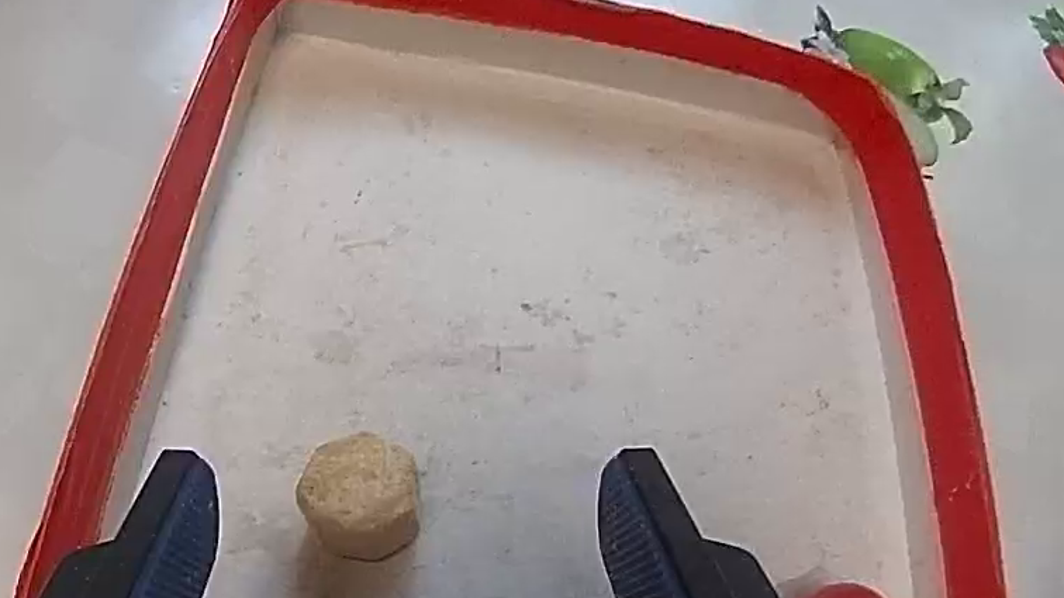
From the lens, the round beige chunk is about 165 mm away.
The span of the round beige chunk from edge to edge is 24 mm.
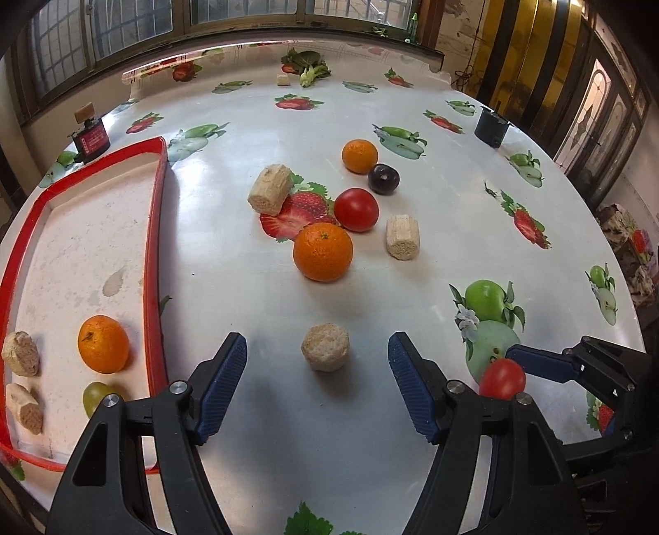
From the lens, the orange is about 96 mm away.
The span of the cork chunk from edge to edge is 24 mm.
